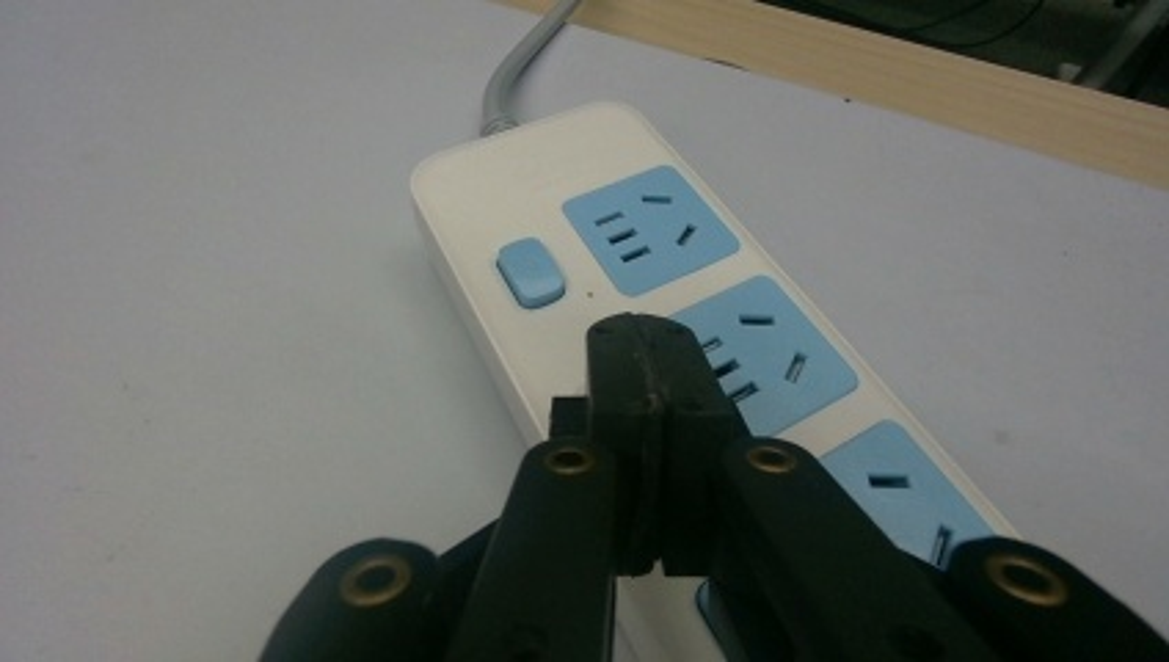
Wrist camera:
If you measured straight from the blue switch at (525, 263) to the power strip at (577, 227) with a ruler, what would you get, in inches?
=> 0.7 in
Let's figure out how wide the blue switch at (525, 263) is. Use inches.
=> 0.5 in
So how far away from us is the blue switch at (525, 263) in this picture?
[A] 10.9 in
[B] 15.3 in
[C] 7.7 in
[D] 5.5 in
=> [D]
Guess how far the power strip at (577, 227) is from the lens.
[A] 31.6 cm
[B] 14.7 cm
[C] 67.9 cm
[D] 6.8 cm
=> [B]
